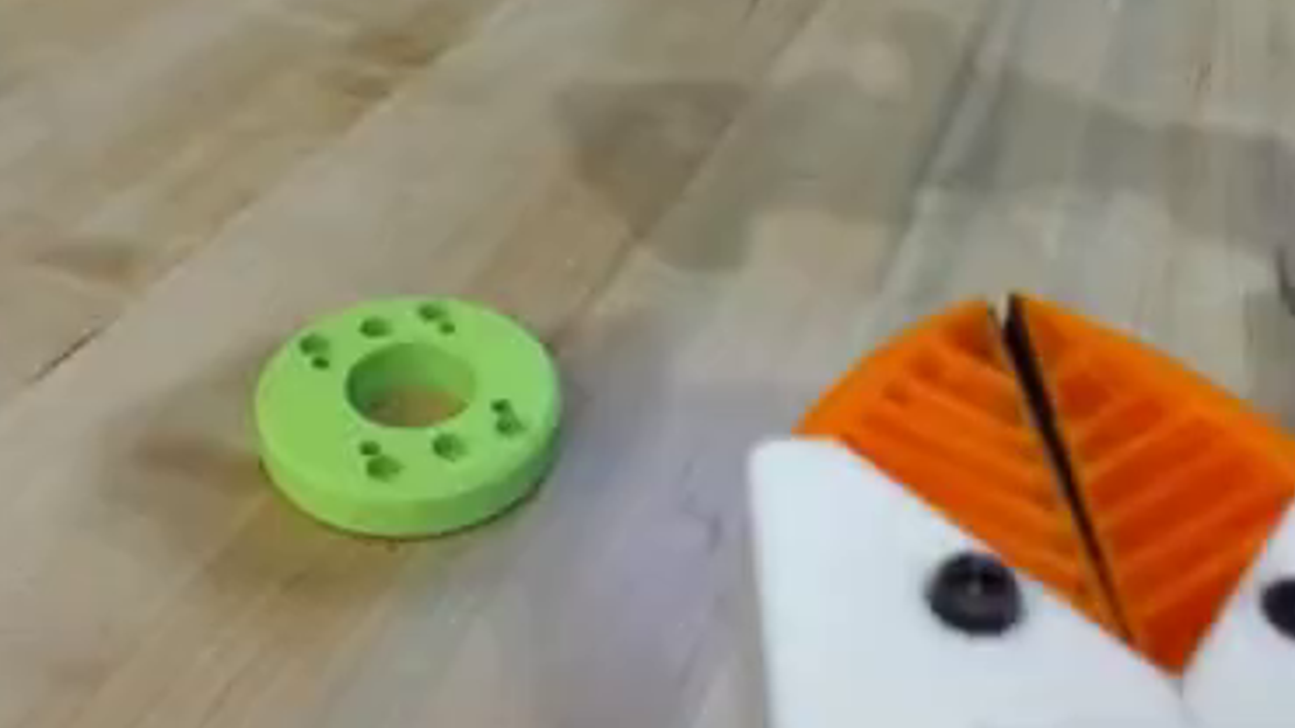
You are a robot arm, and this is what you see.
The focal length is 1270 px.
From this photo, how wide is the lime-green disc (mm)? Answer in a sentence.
Side to side, the width of the lime-green disc is about 84 millimetres.
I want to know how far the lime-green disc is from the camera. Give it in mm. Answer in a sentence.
The lime-green disc is at a depth of 394 millimetres.
